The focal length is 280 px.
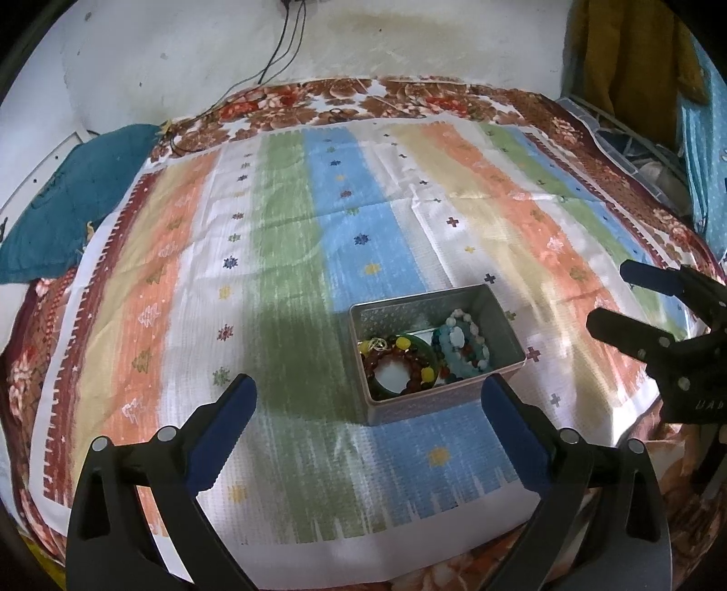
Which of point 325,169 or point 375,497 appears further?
point 325,169

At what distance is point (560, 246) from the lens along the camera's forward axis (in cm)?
39.3

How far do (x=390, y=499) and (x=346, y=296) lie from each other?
223mm

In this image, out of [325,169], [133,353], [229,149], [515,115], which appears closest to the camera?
[133,353]

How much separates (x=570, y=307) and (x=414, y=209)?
277 mm

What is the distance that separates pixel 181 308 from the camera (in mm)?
303

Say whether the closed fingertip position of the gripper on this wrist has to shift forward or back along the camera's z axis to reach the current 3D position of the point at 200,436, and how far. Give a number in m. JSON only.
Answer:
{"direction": "back", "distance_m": 0.065}

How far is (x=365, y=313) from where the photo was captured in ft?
0.818

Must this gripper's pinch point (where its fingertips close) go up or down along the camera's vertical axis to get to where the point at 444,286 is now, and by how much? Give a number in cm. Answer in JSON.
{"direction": "up", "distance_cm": 5.2}

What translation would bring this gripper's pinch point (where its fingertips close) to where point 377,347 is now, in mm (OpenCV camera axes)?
(9, 12, 142)

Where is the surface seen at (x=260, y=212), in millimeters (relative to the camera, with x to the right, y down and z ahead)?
(-178, -144, 419)

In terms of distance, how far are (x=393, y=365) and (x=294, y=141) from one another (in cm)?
57.3

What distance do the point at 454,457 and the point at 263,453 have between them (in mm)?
170

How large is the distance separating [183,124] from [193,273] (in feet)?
2.425

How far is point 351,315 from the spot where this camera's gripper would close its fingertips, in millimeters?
118

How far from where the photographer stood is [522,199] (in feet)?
1.507

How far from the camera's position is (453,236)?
38.5 centimetres

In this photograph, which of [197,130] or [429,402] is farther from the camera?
[197,130]

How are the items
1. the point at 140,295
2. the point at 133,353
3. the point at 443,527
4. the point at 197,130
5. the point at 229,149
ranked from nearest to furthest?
the point at 443,527
the point at 133,353
the point at 140,295
the point at 229,149
the point at 197,130

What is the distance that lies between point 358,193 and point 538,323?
0.339 m

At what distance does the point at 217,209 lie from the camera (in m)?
0.424

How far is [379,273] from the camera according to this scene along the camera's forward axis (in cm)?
34.8

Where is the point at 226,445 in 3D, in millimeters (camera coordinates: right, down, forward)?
(-50, 51, 80)

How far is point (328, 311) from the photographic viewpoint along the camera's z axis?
0.311m

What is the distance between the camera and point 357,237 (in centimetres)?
38.5

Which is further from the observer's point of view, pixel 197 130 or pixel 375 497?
pixel 197 130

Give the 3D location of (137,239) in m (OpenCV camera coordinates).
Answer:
(-0.441, -0.116, 0.389)
